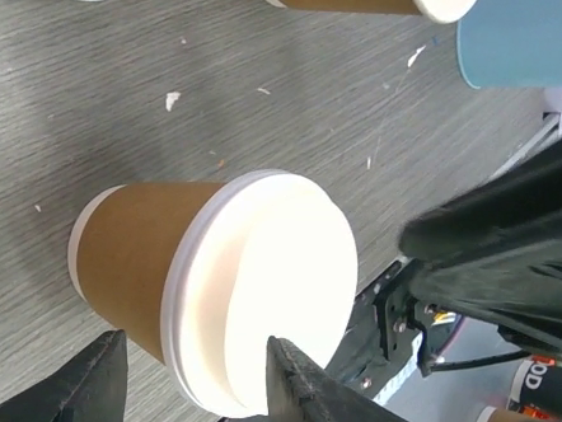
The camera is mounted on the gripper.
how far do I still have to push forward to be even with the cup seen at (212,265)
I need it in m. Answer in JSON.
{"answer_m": 0.027}
